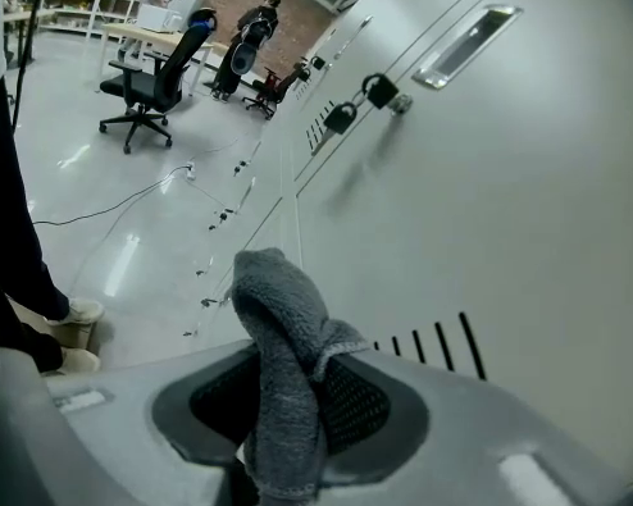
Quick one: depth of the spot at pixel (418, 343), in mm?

Estimated at 81 millimeters.

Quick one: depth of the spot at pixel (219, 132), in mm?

Estimated at 1846 millimeters.

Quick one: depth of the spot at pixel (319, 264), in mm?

Estimated at 158 millimeters.

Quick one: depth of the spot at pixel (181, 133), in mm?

Estimated at 1436 millimeters.

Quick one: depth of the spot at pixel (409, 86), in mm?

Estimated at 121 millimeters.

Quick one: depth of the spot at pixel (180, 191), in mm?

Estimated at 1175 millimeters.

